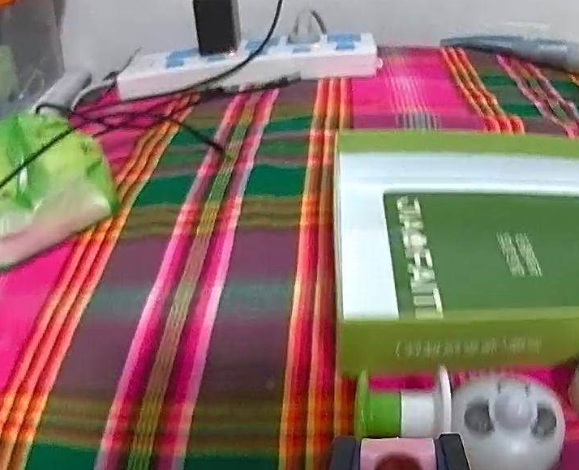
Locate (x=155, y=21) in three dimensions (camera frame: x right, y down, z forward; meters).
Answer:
(-0.189, -0.289, 0.617)

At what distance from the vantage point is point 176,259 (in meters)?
0.266

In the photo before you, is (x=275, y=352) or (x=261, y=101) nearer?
(x=275, y=352)

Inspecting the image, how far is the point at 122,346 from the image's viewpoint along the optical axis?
222 millimetres

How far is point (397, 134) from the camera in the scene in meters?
0.279

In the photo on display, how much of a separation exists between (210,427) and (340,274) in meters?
0.078

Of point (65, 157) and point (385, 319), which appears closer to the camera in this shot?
point (385, 319)

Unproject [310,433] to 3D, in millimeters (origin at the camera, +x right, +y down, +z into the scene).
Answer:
(6, 73, 174)

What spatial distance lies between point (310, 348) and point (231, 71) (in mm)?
322

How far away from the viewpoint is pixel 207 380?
200 mm

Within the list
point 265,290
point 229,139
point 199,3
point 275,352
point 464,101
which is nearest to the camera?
point 275,352

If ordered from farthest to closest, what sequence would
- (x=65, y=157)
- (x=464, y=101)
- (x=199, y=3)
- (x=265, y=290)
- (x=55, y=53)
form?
(x=55, y=53)
(x=199, y=3)
(x=464, y=101)
(x=65, y=157)
(x=265, y=290)

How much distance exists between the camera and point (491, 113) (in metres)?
0.382

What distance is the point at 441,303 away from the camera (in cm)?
21.6

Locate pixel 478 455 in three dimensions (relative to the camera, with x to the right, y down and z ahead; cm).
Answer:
(6.2, 7.3, 14.5)

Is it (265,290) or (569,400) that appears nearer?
(569,400)

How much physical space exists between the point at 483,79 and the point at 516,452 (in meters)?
0.397

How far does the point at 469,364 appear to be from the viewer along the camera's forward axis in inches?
7.17

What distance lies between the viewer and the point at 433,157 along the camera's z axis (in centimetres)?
28.5

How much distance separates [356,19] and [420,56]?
161 millimetres

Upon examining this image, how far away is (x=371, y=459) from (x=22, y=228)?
0.244 m

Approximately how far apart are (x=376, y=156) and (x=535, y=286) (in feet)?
0.392

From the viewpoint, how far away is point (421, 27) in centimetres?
62.3
